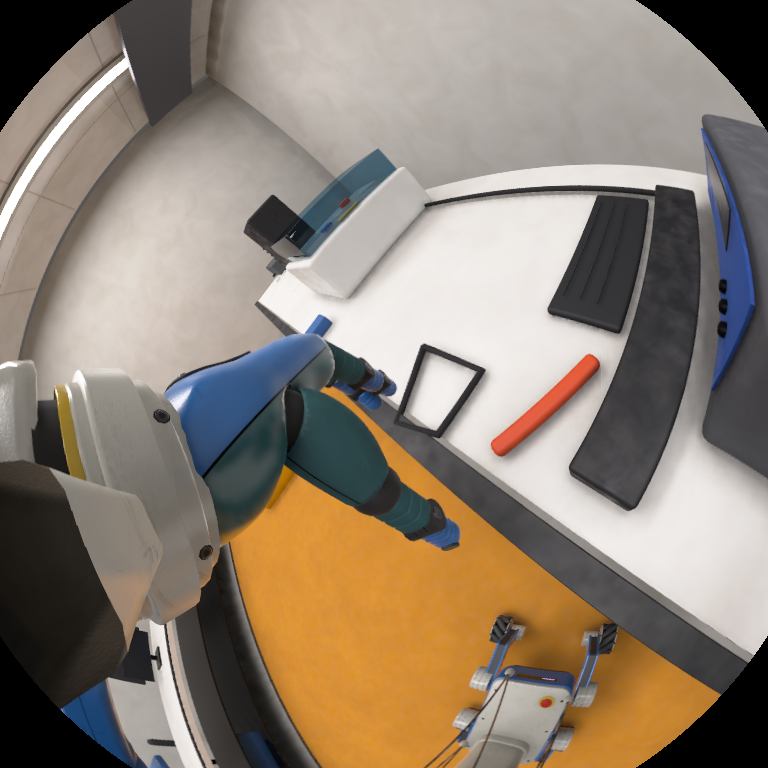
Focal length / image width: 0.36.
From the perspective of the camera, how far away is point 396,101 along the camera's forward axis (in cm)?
153.9

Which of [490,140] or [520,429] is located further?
[490,140]

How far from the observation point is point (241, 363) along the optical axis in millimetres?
78

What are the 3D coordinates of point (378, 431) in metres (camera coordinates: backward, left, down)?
(-1.708, 0.034, 0.296)

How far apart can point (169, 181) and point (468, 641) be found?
5257 millimetres

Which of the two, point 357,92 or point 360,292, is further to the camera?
point 357,92

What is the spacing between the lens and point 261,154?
9.029ft

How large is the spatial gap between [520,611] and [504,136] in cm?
290.2

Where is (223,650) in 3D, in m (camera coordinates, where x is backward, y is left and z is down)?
(-1.215, 1.306, 2.169)

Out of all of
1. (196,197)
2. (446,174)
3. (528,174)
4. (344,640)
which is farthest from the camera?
(196,197)

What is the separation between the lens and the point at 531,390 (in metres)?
0.409

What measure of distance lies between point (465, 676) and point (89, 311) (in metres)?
5.263

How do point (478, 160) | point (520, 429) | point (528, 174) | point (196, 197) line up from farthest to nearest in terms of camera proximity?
point (196, 197), point (478, 160), point (528, 174), point (520, 429)

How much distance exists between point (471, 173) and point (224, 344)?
12.562ft

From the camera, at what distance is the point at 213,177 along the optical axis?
100.93 inches

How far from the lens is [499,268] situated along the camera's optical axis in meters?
0.588

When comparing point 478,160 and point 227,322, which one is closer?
point 478,160

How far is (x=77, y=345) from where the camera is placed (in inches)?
86.94

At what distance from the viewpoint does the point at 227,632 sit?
1.299 m

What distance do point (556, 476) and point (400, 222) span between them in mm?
1066

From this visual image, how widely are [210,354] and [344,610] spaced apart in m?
3.733

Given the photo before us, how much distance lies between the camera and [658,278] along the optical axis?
0.875 feet

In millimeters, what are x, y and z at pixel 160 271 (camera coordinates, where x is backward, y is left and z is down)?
(-2701, 3063, -1542)
